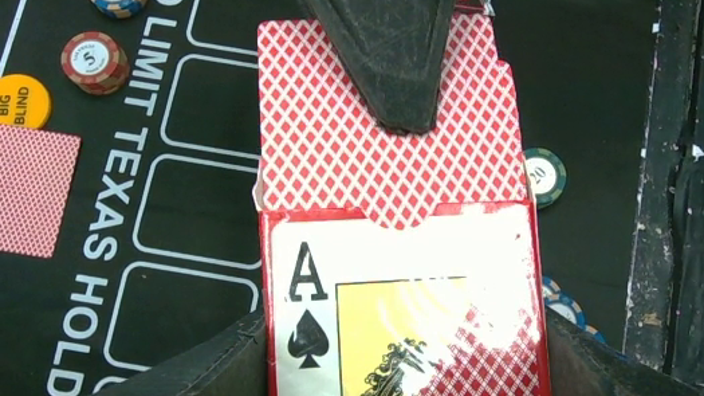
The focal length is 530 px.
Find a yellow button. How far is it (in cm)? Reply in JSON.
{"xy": [20, 102], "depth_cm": 37.3}
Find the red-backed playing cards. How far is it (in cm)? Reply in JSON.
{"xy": [322, 138], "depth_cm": 12.8}
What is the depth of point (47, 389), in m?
0.345
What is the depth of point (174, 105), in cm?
38.0
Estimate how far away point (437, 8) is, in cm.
12.2
